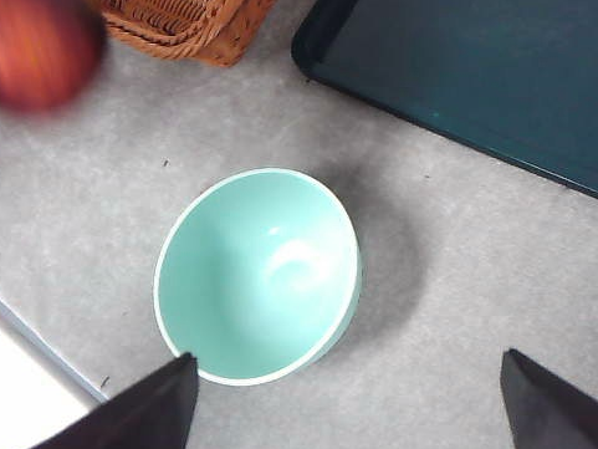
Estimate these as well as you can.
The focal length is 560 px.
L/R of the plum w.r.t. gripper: Left
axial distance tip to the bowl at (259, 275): 0.20 m
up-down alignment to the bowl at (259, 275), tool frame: Down 0.07 m
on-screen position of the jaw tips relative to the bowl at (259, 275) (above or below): Below
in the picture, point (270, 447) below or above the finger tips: Below
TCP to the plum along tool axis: 0.07 m
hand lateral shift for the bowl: Left 0.06 m
